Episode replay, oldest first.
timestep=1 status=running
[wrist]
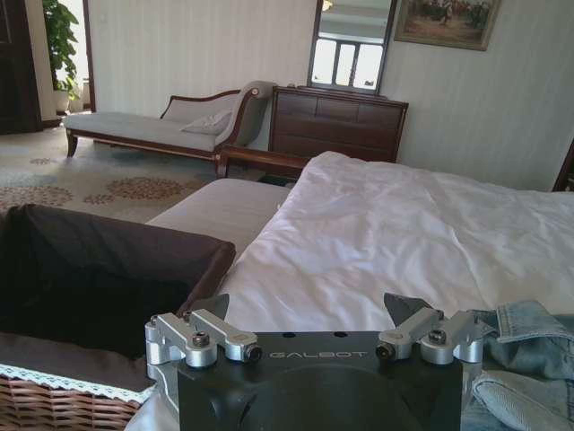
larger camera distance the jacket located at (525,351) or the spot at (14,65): the spot at (14,65)
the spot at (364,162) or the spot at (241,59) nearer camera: the spot at (364,162)
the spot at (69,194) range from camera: 2.51 m
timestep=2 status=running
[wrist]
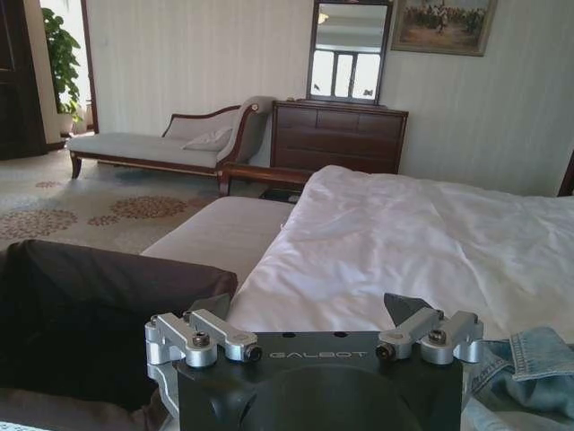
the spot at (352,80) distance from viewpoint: 3.38 m
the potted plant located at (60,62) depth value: 4.74 m
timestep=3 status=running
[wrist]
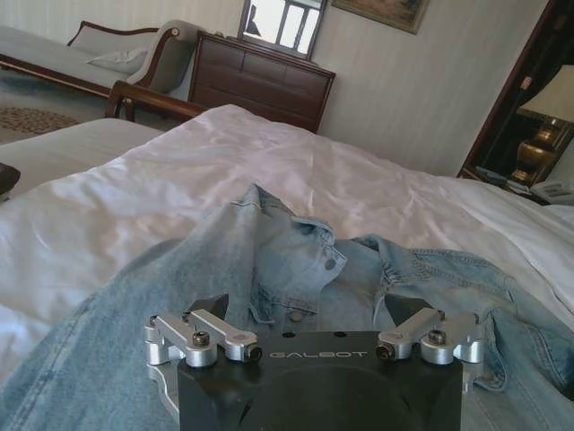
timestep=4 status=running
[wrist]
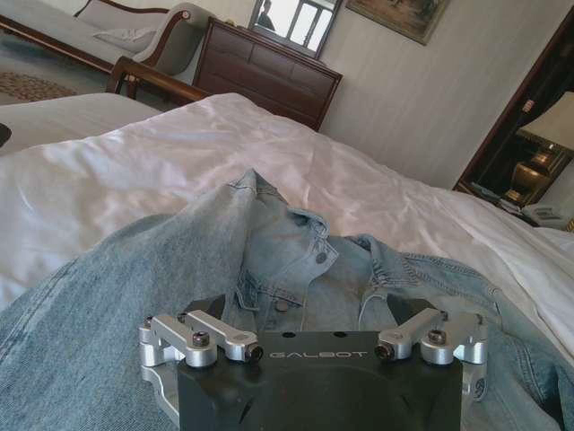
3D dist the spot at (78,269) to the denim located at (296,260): 0.28 m
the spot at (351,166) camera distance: 1.33 m
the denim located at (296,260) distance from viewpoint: 0.50 m
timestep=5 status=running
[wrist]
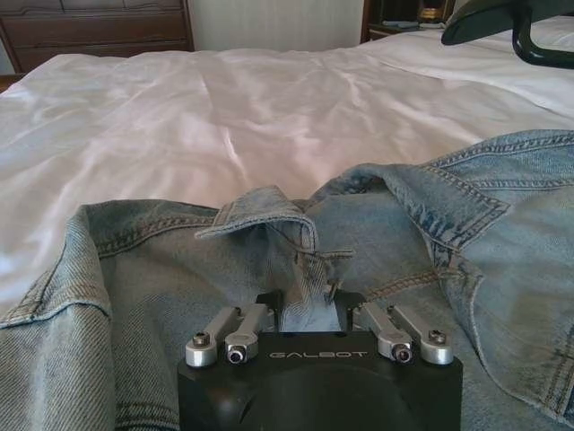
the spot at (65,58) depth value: 1.04 m
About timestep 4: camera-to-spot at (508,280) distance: 0.89 m
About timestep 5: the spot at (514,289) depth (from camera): 0.29 m
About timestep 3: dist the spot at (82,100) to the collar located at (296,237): 3.49 m
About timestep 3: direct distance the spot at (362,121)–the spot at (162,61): 1.92 m
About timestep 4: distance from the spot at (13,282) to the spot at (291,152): 0.87 m
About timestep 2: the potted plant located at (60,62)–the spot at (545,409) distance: 5.98 m
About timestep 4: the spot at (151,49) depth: 2.70 m
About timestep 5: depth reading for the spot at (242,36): 3.04 m
